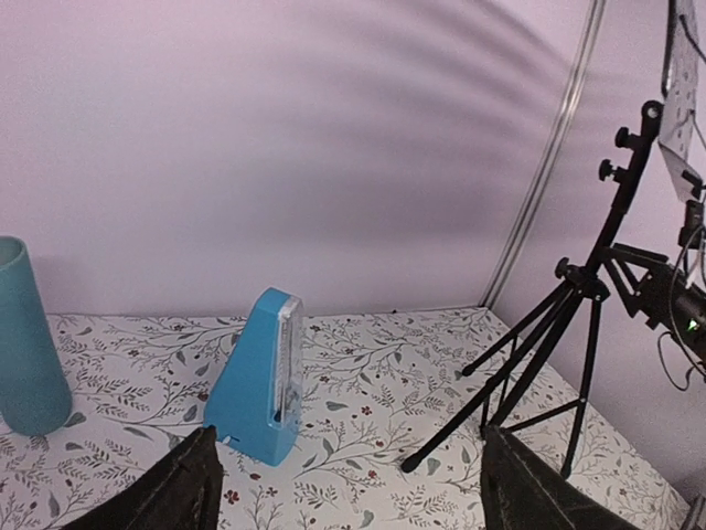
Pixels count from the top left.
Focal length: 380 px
Prompt: Is my hand over to the right of the blue metronome at <256, 381>? Reply YES or NO.
Response: YES

Prompt: Judging by the camera view, is the teal cup at <28, 337> within 0.8 m of the gripper's fingertips, straight-line? Reply YES or NO.
Response: YES

Prompt: Would going 0.09 m forward take the gripper's fingertips beyond the blue metronome at <256, 381>? Reply YES or NO.
Response: NO

